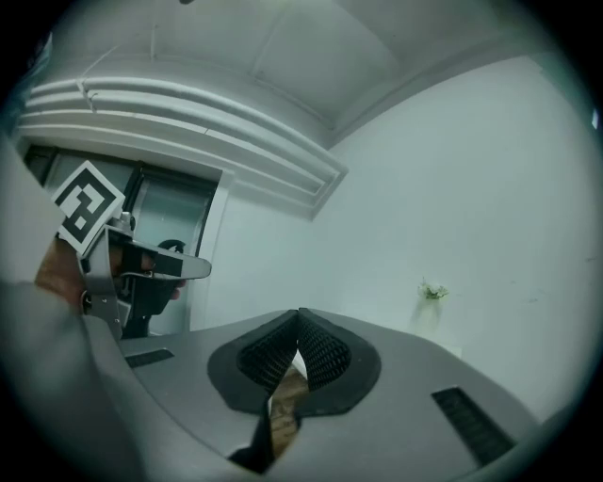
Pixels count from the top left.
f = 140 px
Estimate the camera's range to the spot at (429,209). around 64.1 cm
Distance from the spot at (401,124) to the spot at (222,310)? around 214.9 cm
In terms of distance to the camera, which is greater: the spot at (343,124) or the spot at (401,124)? the spot at (343,124)
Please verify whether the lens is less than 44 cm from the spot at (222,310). no
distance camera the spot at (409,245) around 72.0 cm
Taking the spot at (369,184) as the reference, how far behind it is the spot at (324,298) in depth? around 15.8 cm
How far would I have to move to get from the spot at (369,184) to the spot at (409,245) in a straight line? around 57.8 cm
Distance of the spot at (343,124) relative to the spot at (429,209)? around 159.5 cm
